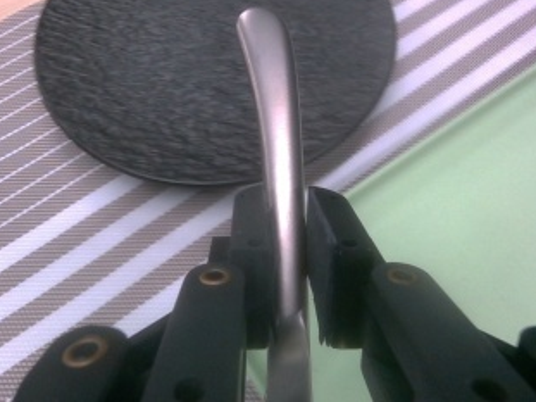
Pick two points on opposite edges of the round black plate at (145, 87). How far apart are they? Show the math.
Physical size ≈ 18.5 cm
Edges: (40, 86), (383, 86)
Size in pixels = 383 - 40 = 343 px
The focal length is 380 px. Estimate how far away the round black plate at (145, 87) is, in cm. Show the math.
Depth = focal length * physical size / size in pixels = 380 * 18.5 / 343 = 20.5 cm
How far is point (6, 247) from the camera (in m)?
0.19
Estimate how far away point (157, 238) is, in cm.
19.2
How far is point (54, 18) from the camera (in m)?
0.22
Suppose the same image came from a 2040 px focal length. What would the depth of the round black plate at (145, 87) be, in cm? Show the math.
Depth = focal length * physical size / size in pixels = 2040 * 18.5 / 343 = 110.0 cm
